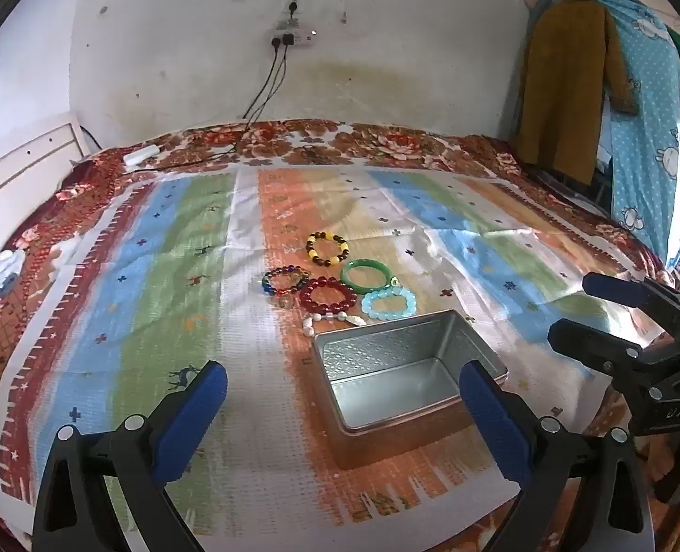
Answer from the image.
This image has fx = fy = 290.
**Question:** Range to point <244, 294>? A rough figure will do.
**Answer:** 35 cm

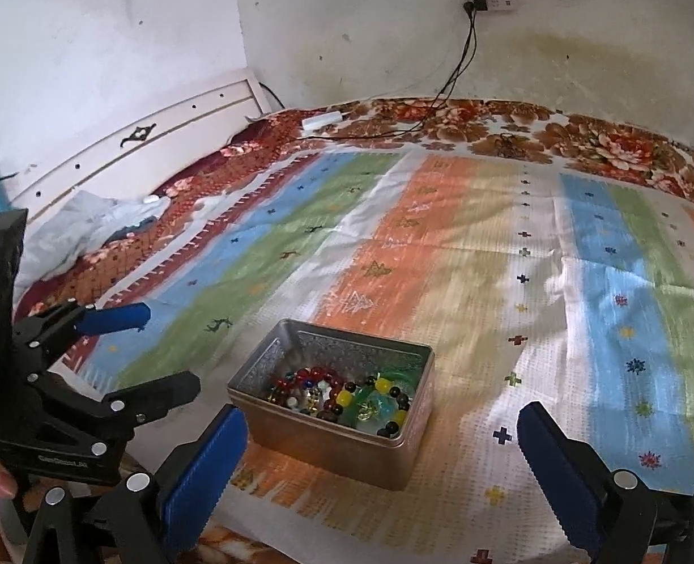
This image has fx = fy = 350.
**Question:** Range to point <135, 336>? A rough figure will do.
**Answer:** 41 cm

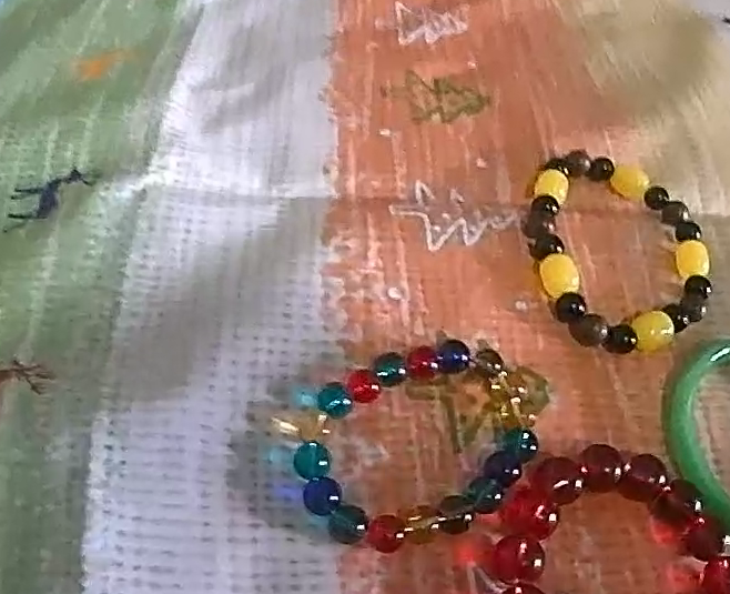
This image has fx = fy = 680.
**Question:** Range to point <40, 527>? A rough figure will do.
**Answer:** 15 cm

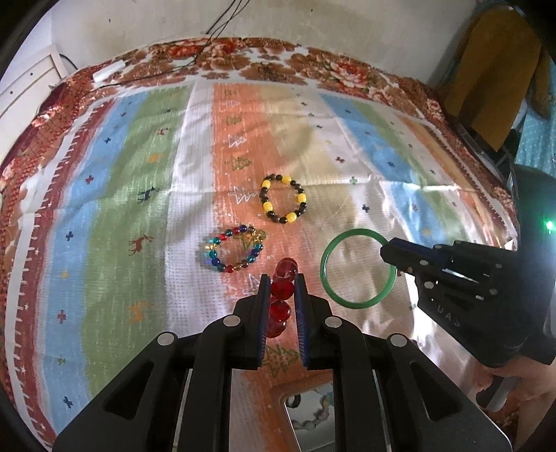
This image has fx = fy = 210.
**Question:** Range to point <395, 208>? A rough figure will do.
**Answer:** 35 cm

